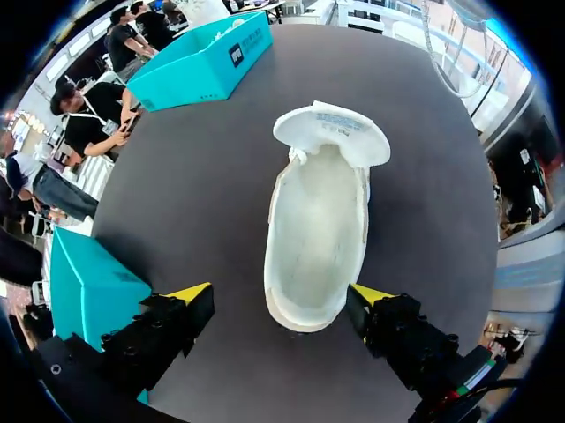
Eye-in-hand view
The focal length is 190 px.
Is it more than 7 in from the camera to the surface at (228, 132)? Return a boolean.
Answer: True
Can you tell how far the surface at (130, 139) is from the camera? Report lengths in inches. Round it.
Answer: Along the camera's viewing axis, the surface at (130, 139) is 15 in out.
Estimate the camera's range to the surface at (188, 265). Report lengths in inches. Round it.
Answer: By my estimate, the surface at (188, 265) is 10 in from the camera.
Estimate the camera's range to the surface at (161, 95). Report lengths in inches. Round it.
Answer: The camera is separated from the surface at (161, 95) by 13 in.
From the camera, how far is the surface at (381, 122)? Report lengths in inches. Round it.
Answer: The camera sees the surface at (381, 122) at a depth of 11 in.
